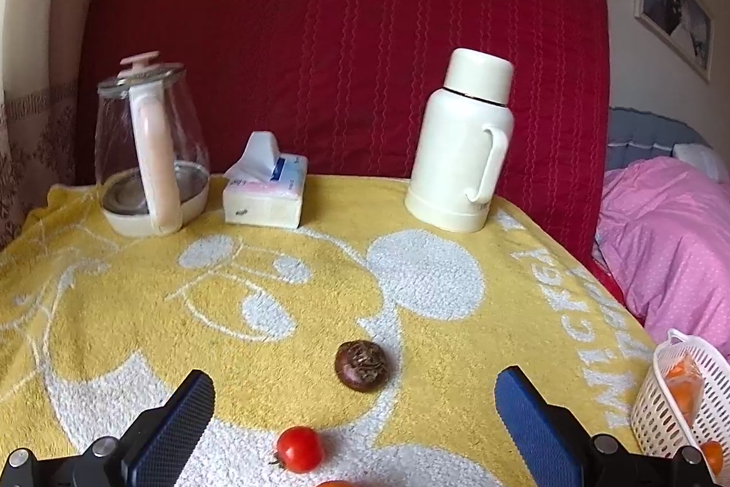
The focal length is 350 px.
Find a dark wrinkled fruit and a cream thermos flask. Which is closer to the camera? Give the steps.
Dark wrinkled fruit: at (362, 369), depth ≈ 24.2 cm
Cream thermos flask: at (467, 126), depth ≈ 39.6 cm
Comparison: 24.2 < 39.6
Closer: dark wrinkled fruit
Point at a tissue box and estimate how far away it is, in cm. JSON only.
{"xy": [273, 201], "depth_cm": 39.7}
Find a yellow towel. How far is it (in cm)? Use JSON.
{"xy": [82, 326], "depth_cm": 24.0}
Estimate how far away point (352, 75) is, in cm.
82.9
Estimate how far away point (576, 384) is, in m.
0.271
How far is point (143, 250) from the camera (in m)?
0.341
